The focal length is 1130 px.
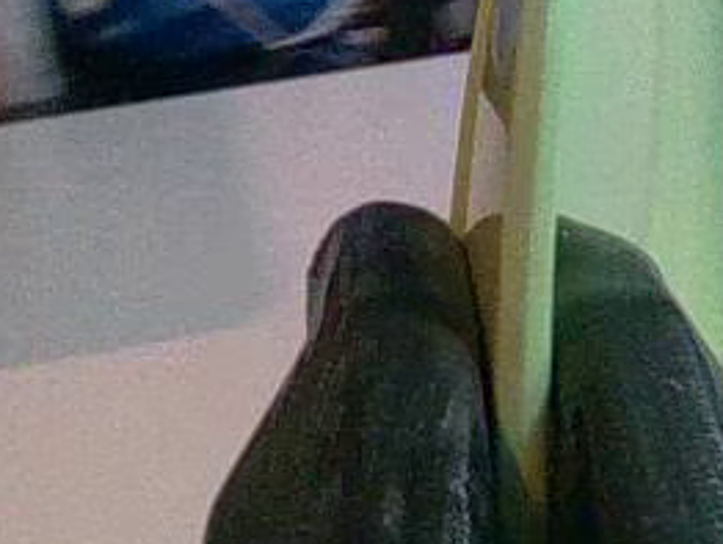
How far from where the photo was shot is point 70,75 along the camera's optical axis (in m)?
0.930

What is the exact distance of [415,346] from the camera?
69 mm

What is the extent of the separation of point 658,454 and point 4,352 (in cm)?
50.0

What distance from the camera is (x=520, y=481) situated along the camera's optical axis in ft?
0.224

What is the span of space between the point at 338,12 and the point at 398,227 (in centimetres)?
92.4

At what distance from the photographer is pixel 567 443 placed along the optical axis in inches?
2.65

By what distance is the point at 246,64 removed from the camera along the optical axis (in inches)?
37.79

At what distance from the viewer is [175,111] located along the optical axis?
834 mm

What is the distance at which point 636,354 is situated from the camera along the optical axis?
0.069m

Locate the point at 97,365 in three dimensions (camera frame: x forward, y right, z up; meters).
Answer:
(0.506, -0.114, -0.040)

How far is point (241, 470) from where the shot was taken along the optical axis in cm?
6.8

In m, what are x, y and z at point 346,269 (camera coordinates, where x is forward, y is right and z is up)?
(0.079, -0.001, 0.000)

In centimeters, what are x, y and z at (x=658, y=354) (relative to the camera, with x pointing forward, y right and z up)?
(6.9, 1.8, -0.5)

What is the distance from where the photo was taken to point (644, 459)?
6.3 cm
